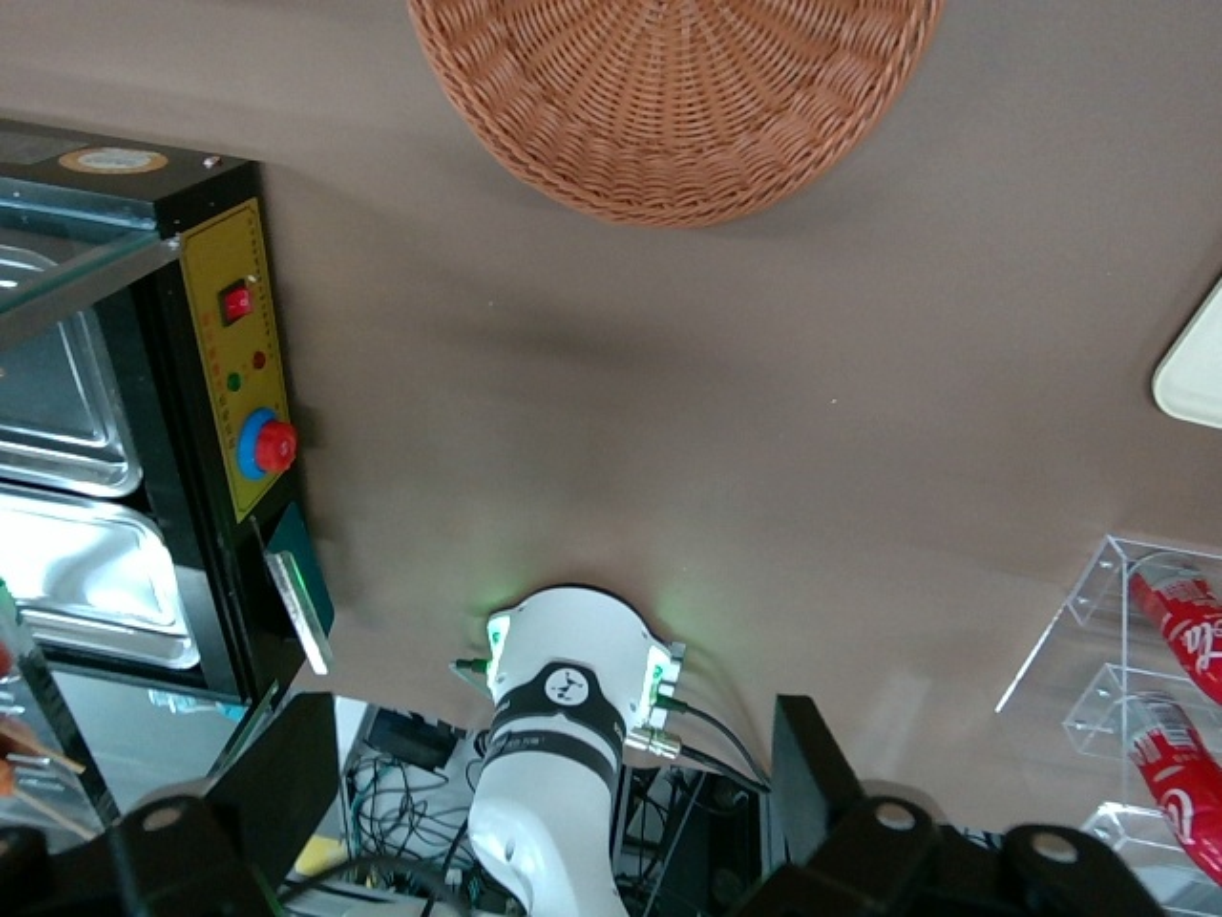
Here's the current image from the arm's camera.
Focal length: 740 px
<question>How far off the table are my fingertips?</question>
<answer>Roughly 42.1 centimetres</answer>
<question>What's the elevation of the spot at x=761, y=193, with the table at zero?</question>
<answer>Roughly 5.3 centimetres</answer>
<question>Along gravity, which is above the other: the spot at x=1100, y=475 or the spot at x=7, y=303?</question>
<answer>The spot at x=7, y=303</answer>
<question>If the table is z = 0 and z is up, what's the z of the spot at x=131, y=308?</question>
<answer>Roughly 14.3 centimetres</answer>
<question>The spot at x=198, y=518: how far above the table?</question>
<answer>Roughly 13.8 centimetres</answer>
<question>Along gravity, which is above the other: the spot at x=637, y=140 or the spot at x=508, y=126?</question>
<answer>The spot at x=508, y=126</answer>
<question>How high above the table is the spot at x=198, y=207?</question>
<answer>Roughly 8.2 centimetres</answer>
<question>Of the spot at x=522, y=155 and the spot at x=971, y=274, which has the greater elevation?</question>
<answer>The spot at x=522, y=155</answer>
